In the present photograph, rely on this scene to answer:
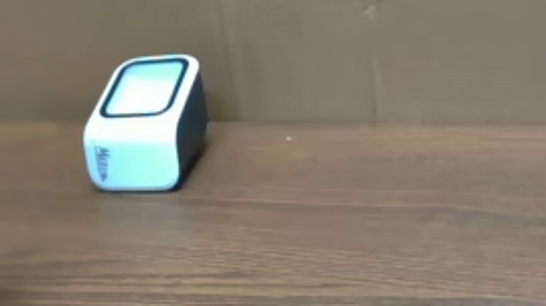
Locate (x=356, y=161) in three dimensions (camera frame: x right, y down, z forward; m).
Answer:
(0.072, 0.007, 0.581)

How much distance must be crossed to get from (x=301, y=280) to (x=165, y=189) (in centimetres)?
19.0

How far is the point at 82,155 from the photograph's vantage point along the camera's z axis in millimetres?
685

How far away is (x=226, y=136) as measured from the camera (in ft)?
2.202

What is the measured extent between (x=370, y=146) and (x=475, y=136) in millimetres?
93

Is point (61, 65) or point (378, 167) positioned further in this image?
point (61, 65)

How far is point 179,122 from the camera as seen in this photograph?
22.25 inches

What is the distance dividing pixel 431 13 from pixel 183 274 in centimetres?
31.6

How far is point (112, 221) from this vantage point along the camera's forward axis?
1.772ft

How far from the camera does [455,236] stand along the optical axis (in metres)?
0.456

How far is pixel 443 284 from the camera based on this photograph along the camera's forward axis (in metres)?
0.409

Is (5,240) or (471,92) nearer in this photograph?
(5,240)

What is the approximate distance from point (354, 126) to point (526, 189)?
19.6 cm

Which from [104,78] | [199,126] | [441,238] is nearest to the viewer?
[441,238]

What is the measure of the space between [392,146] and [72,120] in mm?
413

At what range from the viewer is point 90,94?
77.9 cm

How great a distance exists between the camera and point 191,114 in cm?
60.5

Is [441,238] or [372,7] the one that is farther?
[372,7]

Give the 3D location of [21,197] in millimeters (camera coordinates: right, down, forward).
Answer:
(-237, 42, 611)

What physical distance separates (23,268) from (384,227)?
272 mm

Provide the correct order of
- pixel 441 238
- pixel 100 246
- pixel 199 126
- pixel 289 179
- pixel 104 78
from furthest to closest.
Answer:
pixel 104 78
pixel 199 126
pixel 289 179
pixel 100 246
pixel 441 238

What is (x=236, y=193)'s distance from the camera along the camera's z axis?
55.6 cm

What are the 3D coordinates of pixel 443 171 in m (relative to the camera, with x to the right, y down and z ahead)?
(0.139, 0.015, 0.544)
